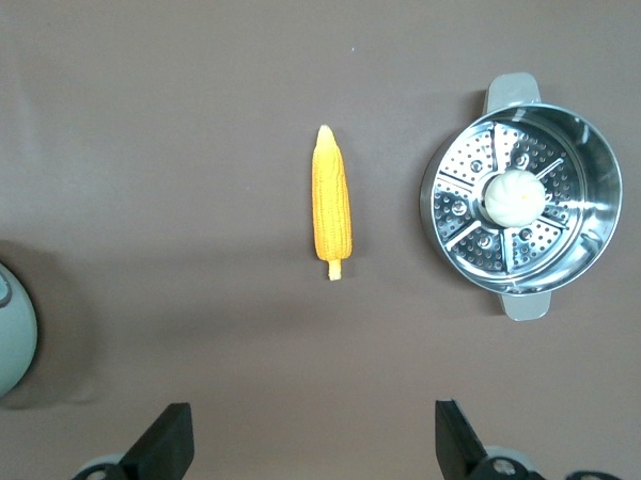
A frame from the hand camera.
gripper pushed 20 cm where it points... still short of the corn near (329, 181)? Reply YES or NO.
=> YES.
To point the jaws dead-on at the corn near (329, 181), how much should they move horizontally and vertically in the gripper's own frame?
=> 0.2 cm to the left / 11.5 cm up.
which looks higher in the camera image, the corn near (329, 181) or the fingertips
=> The corn near (329, 181).
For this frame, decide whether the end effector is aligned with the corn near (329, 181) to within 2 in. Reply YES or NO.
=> NO.
